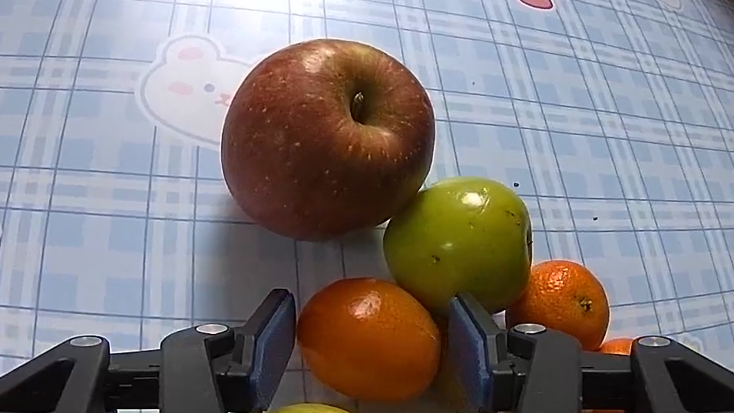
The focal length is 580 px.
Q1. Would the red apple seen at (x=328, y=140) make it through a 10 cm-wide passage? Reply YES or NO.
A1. YES

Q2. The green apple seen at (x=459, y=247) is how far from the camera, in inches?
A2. About 6.6 in from the camera.

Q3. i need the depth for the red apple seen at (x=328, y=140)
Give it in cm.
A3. Depth: 15.2 cm.

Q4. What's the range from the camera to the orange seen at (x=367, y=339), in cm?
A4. 15.5 cm, roughly.

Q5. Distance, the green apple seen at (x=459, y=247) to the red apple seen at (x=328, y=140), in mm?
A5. 50 mm

